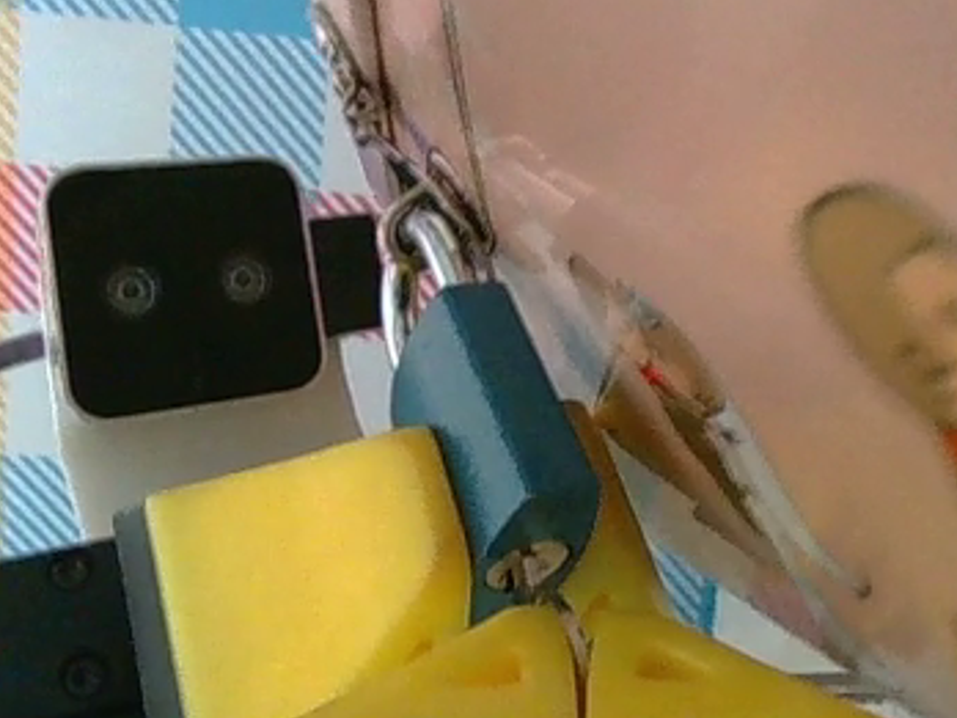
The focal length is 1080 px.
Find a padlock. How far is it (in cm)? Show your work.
Location: (474, 383)
Opposite edges: (433, 297), (551, 591)
Span in the image = sqrt((551 - 433)^2 + (591 - 297)^2) = 317 px
Physical span: about 2.9 cm
Distance = focal length * physical span / span in the image = 1080 * 2.9 / 317 = 9.9 cm
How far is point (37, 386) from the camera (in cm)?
63.8
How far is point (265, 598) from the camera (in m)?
0.101
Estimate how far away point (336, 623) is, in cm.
9.8
